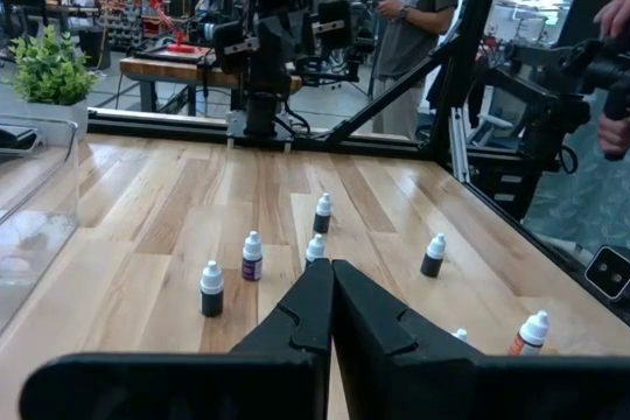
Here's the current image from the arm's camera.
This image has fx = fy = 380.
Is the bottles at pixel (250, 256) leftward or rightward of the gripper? left
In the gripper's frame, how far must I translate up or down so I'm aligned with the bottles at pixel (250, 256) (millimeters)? down by 102
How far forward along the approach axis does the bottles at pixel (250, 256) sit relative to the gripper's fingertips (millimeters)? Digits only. 222
